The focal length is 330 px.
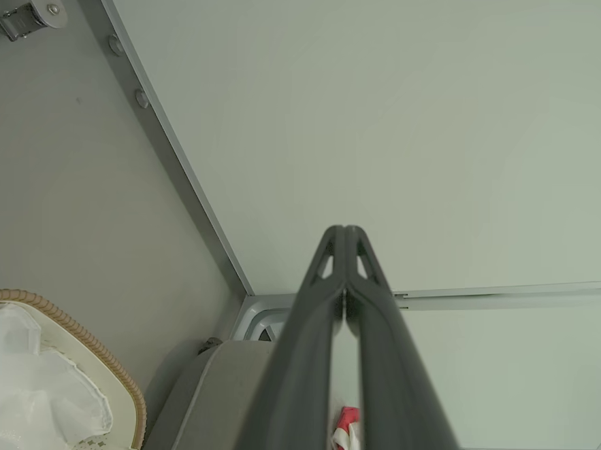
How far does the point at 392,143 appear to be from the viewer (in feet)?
2.068

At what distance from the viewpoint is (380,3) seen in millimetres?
508

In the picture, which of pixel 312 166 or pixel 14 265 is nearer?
pixel 14 265

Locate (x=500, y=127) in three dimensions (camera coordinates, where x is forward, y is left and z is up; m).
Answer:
(0.567, -0.358, 0.177)

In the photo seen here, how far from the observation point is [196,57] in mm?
622

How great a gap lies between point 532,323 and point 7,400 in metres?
1.047

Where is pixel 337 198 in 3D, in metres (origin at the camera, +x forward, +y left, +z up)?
(0.726, -0.083, 0.059)

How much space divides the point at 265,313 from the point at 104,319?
0.472 metres

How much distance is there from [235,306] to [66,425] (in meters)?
0.542

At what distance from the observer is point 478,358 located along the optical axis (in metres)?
0.936

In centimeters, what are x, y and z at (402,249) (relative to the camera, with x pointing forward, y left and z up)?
(76.9, -24.3, -5.7)

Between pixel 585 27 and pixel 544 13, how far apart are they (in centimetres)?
6.8

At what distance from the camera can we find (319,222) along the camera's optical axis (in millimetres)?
771

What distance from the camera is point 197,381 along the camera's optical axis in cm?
67.7

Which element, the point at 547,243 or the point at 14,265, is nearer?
the point at 14,265

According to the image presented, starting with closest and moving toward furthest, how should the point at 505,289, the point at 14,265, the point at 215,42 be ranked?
the point at 14,265 < the point at 215,42 < the point at 505,289

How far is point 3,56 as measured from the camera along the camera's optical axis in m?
0.433

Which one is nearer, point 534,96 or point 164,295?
point 534,96

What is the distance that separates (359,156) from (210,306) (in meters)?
0.503

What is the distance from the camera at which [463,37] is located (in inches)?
19.84

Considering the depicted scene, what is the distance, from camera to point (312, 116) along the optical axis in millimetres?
636

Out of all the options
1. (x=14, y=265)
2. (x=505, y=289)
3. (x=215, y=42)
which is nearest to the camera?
(x=14, y=265)

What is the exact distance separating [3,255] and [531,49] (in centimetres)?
79.4
